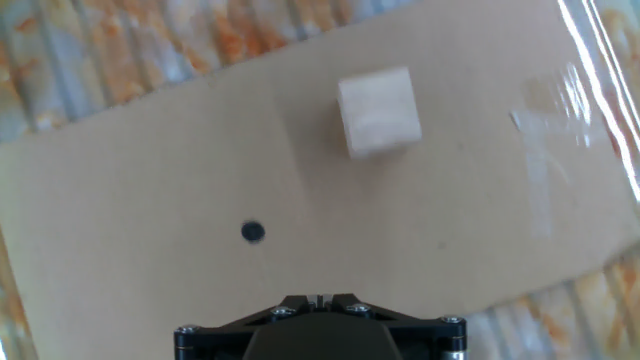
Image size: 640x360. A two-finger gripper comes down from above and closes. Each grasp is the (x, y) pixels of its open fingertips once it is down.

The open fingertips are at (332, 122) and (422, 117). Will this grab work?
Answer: Yes

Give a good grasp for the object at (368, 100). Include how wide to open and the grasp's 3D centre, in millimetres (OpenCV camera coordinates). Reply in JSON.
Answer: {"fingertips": [[332, 127], [420, 109]], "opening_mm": 81, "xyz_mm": [47, -61, 404]}

